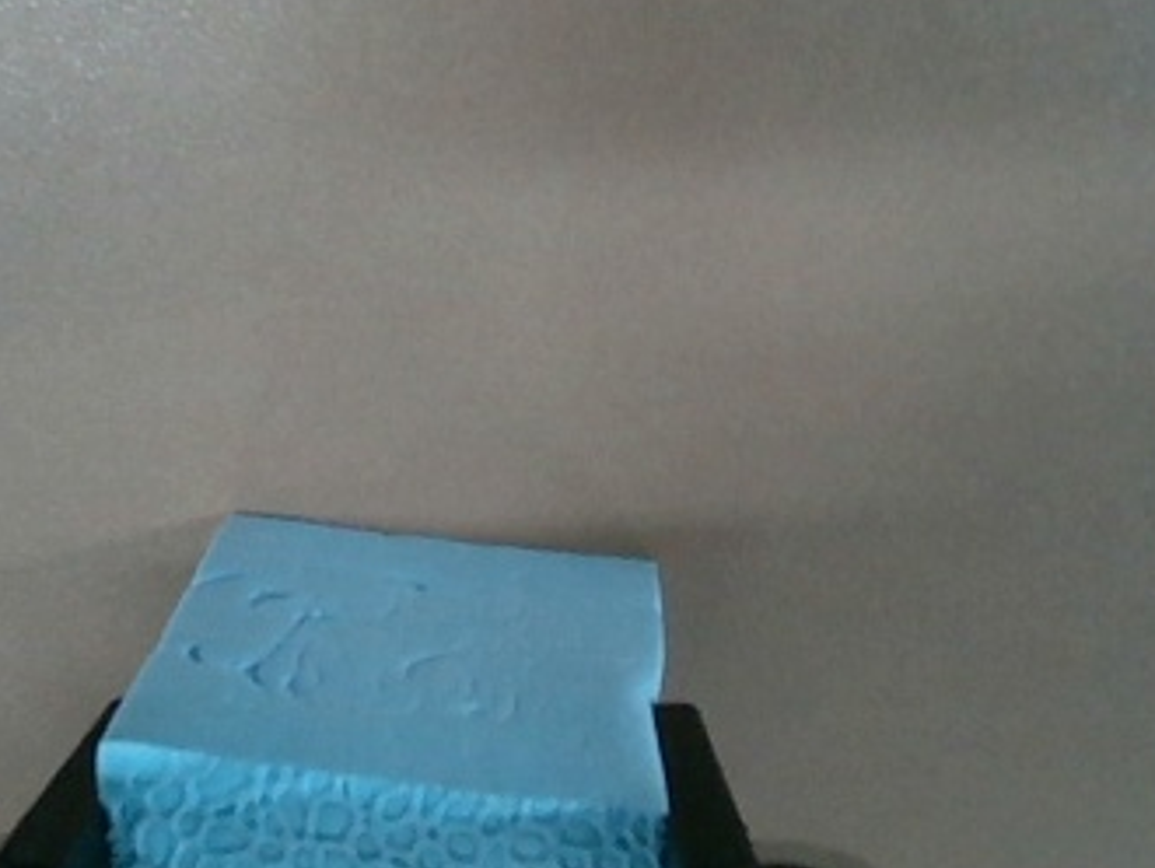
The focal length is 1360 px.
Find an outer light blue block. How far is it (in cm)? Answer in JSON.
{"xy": [383, 782], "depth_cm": 13.1}
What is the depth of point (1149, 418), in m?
0.177
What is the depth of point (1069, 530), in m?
0.181
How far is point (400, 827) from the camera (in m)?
0.132
